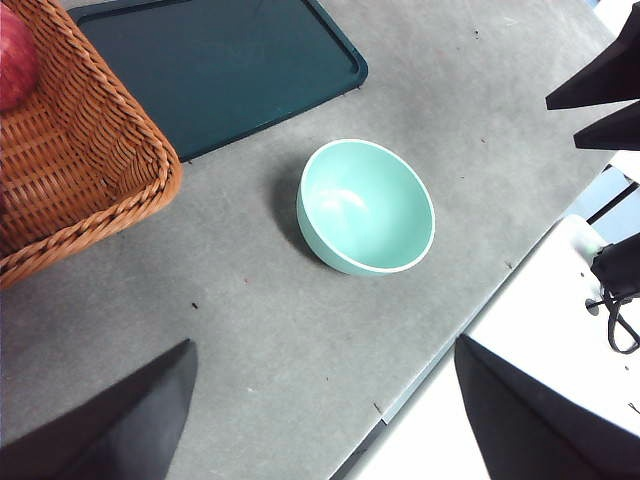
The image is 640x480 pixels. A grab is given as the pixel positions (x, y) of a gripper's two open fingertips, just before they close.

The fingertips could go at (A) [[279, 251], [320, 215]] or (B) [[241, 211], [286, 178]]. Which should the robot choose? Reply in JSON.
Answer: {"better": "A", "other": "finger_hits_object"}

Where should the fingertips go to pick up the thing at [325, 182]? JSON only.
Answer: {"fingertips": [[368, 227], [415, 274]]}

